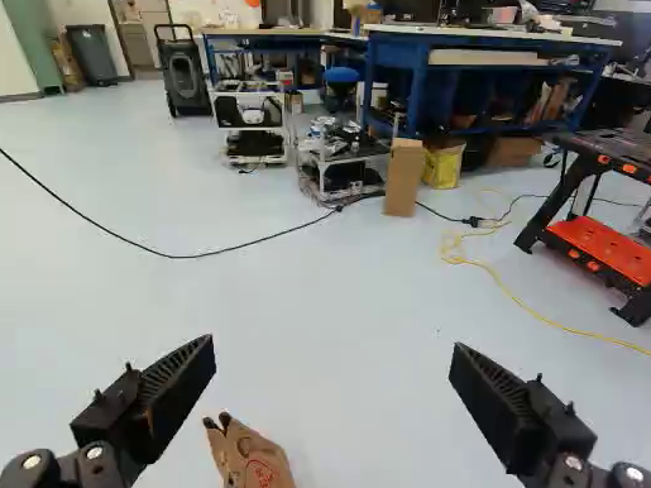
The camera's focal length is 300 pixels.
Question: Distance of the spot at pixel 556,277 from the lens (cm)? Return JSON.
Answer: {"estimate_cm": 151.6}

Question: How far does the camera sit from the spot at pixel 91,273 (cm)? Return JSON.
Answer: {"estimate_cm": 148.7}

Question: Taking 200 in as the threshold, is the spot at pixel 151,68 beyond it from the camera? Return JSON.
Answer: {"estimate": true}

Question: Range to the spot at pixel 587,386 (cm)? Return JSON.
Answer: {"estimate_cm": 101.4}

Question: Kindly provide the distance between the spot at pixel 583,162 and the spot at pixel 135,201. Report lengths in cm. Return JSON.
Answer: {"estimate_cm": 257.5}

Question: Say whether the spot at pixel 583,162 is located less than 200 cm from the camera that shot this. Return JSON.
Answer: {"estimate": true}

